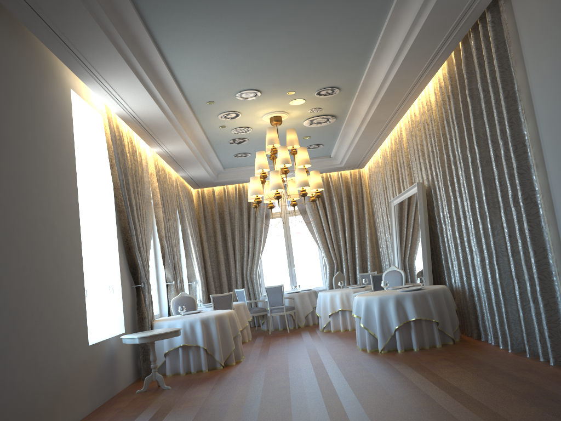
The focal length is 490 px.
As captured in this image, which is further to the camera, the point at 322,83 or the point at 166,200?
the point at 166,200

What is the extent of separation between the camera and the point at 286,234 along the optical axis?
1429cm

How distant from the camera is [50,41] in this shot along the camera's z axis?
5.15 metres

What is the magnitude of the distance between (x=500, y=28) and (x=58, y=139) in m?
5.38

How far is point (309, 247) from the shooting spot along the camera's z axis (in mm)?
20654

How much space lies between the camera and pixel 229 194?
46.5 feet

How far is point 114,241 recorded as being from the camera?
7.45 m

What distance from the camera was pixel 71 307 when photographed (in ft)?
18.2

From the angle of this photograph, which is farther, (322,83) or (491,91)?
(322,83)

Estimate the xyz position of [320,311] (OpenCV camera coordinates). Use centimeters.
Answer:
(89, 223, 1079)

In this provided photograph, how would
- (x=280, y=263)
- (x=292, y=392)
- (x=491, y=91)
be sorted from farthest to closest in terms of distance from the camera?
(x=280, y=263), (x=491, y=91), (x=292, y=392)

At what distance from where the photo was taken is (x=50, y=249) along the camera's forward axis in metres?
5.22

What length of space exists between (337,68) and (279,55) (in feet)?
3.65

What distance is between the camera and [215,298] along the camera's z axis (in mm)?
9581

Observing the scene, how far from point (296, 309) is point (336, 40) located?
725 centimetres

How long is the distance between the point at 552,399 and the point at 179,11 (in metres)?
5.25

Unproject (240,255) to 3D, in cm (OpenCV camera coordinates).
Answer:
(-113, 127, 1386)

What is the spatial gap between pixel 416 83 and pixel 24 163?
577 centimetres

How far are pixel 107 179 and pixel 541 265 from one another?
20.0 ft

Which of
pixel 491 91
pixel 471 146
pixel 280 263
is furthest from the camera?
pixel 280 263

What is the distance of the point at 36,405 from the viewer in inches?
180

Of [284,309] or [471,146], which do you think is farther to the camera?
[284,309]

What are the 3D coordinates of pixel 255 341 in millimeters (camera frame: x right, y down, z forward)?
(-540, 2779, 10290)
